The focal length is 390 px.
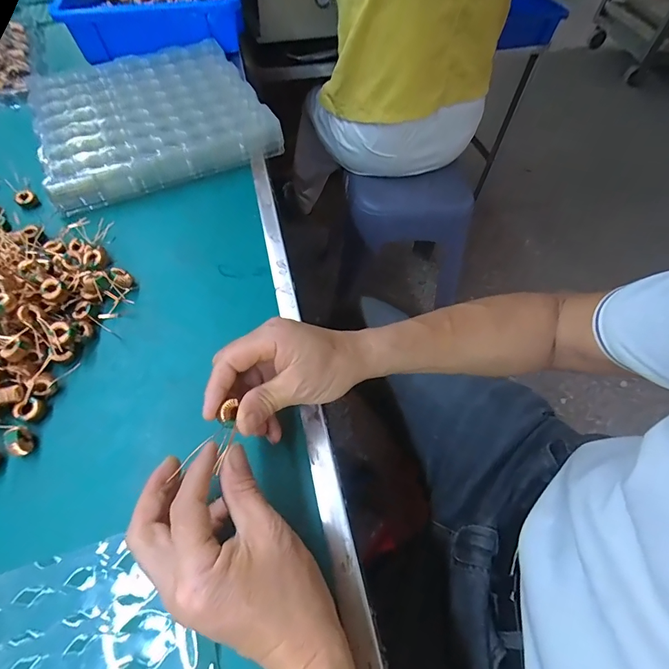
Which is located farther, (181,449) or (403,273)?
(403,273)

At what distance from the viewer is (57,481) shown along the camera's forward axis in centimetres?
31.3

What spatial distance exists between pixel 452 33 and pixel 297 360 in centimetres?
66.9

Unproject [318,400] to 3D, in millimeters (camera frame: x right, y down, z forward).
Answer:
(-13, 51, 298)

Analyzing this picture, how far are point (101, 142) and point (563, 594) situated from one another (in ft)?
2.190

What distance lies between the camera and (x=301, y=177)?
1.256 metres

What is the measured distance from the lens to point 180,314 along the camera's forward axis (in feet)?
1.299

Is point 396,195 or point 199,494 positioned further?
point 396,195

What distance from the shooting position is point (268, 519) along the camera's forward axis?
0.778 feet

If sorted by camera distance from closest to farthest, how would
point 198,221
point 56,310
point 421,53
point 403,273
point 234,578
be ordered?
point 234,578
point 56,310
point 198,221
point 421,53
point 403,273

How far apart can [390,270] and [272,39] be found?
68.7cm

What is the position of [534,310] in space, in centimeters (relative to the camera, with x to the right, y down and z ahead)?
(18.9, -2.3, 36.7)

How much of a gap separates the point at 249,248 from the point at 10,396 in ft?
0.833

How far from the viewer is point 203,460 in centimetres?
24.8

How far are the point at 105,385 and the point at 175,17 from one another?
0.594 meters

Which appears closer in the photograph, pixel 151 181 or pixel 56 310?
pixel 56 310

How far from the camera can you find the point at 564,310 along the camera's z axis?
0.369 m

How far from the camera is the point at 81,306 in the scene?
1.247 feet

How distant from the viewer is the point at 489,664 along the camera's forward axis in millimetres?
342

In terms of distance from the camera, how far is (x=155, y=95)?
0.540 metres

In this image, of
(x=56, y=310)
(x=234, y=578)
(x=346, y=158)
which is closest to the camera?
(x=234, y=578)

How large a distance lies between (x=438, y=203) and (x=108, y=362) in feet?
2.516

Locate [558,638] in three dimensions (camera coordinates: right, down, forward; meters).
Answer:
(0.158, 0.216, 0.276)
